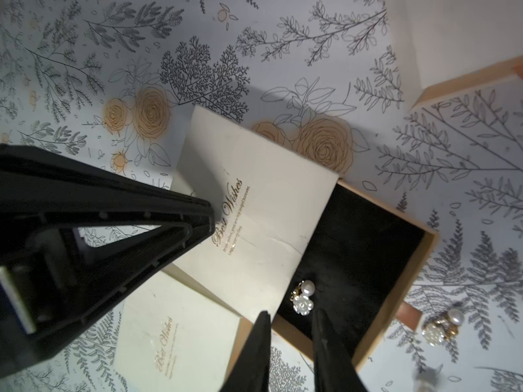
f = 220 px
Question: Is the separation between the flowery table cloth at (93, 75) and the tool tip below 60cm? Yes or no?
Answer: yes

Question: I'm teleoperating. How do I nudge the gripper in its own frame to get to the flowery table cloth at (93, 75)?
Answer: left by 18.3cm / up by 9.2cm / forward by 16.5cm

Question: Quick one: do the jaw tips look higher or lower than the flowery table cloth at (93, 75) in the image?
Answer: lower

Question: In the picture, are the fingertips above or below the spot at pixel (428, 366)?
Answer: above

